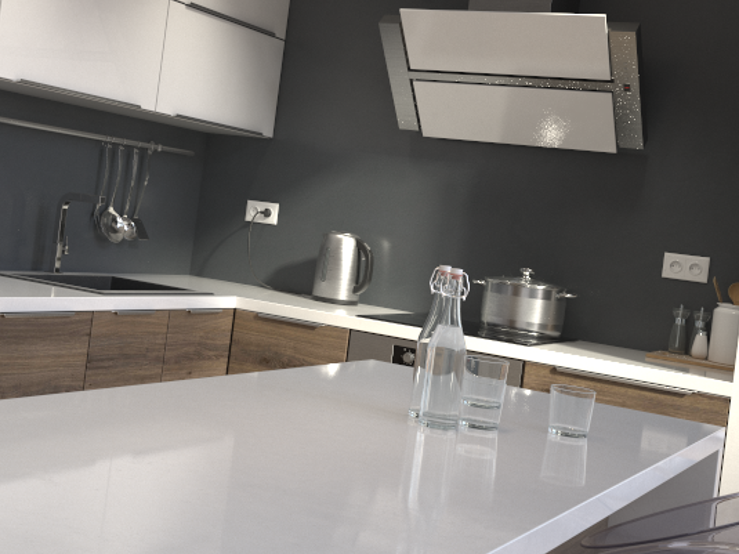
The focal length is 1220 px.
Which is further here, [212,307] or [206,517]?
[212,307]

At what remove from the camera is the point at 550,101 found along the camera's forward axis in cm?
423

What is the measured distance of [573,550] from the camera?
2.44 meters

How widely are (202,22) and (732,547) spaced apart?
119 inches

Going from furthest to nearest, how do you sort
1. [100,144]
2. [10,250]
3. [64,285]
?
[100,144], [10,250], [64,285]

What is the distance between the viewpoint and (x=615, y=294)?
4333mm

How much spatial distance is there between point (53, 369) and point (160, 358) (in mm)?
534

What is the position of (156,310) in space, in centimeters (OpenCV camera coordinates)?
(-67, 11, 385)

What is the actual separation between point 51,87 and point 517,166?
1727 mm

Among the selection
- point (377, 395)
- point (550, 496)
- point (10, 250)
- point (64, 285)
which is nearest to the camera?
point (550, 496)

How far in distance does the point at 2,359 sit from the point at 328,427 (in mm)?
1582

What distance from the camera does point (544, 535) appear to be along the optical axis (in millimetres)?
1510

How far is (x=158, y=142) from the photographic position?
4.74m

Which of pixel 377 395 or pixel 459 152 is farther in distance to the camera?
pixel 459 152

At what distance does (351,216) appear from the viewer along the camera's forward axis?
476cm

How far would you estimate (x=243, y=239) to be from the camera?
497 centimetres

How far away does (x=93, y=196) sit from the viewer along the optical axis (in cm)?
403

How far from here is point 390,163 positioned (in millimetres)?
4694

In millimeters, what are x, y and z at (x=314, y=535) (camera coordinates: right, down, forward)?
(-58, 267, 1290)

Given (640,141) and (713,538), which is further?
(640,141)

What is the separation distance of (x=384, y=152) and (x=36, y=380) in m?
1.83

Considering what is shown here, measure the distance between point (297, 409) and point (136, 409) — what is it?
317 mm

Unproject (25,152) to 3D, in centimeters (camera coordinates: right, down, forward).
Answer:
(-117, -42, 406)
